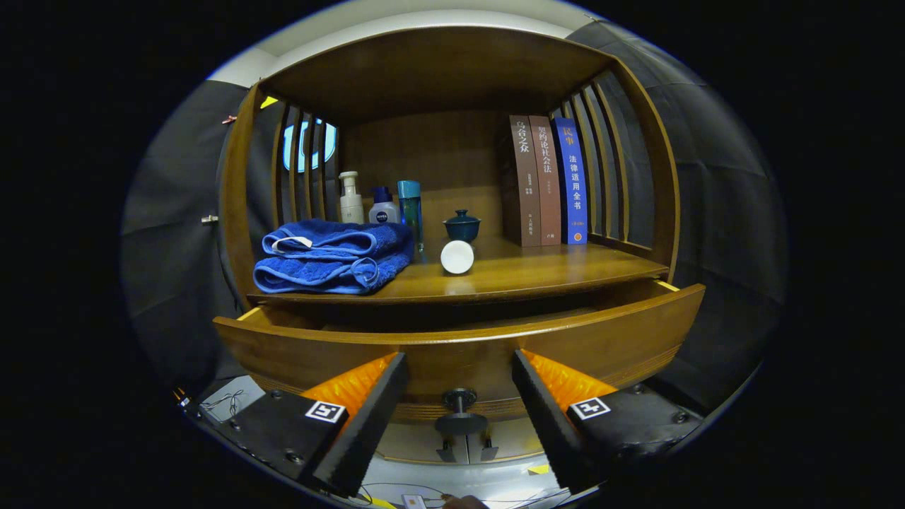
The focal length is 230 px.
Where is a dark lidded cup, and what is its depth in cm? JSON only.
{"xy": [462, 226], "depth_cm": 40.0}
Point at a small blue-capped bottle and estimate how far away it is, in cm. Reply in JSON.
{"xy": [383, 206], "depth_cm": 39.9}
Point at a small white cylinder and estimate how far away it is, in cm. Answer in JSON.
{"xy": [457, 256], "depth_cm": 24.2}
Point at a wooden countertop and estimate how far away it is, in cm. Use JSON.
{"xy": [551, 272], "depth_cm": 23.2}
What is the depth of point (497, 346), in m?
0.13
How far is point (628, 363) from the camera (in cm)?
13.9
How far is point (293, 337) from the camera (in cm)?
12.9
